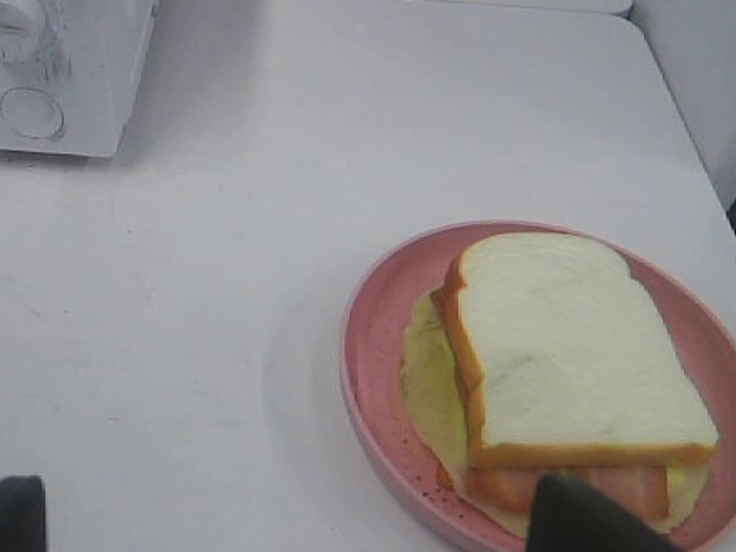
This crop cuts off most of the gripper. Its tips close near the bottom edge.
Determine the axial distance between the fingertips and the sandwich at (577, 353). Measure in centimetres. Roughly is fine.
26 centimetres
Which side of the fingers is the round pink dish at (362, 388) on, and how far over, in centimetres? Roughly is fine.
4 centimetres to the right
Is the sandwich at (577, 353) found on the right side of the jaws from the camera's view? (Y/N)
Y
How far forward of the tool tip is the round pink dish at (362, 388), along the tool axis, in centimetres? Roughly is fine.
28 centimetres
